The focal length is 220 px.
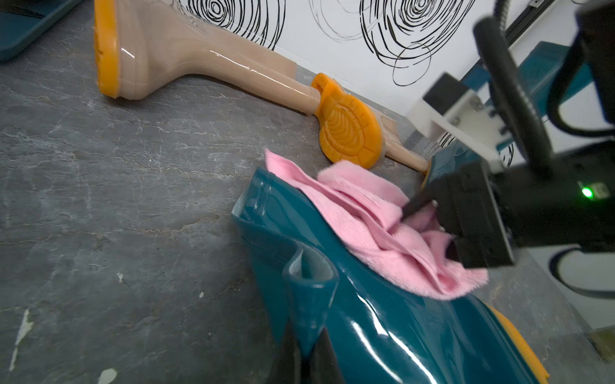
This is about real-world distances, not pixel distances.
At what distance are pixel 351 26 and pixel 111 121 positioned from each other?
58.0 cm

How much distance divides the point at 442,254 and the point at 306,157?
0.20m

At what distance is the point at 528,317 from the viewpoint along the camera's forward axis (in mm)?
334

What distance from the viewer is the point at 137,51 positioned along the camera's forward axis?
7.23 inches

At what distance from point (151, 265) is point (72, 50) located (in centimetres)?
25.4

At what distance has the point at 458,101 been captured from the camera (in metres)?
0.17

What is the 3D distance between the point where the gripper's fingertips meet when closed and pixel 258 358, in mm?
80

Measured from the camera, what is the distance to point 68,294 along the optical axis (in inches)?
4.82

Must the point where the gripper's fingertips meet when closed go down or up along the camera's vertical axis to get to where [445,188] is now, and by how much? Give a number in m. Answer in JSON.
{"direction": "up", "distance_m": 0.055}

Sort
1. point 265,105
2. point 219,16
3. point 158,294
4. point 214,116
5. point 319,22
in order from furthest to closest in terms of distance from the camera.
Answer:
point 319,22 → point 219,16 → point 265,105 → point 214,116 → point 158,294

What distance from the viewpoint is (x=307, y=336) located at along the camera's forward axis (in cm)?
7.3

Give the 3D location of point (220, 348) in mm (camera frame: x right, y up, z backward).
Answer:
(-55, -94, -139)

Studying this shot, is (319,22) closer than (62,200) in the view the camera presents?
No

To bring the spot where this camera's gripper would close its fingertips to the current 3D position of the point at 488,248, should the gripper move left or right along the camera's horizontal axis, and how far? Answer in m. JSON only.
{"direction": "right", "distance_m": 0.114}

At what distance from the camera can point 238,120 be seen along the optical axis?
29.4cm

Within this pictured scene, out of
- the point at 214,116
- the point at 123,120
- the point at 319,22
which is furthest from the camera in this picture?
the point at 319,22

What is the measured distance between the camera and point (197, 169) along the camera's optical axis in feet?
0.70

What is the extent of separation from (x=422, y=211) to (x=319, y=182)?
0.10 metres

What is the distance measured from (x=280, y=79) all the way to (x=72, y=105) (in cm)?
24.2

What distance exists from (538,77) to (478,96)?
1.021 feet

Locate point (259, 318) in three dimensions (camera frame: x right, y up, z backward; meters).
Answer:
(-0.034, -0.087, -0.160)

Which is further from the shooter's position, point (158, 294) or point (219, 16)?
point (219, 16)

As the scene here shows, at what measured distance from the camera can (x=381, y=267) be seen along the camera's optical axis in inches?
6.82

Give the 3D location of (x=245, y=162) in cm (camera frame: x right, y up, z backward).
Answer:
(-7.0, 3.4, -25.1)

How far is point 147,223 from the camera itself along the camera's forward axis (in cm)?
16.4

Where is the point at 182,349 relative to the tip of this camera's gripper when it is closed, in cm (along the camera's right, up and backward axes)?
(-7.5, -3.8, -3.6)
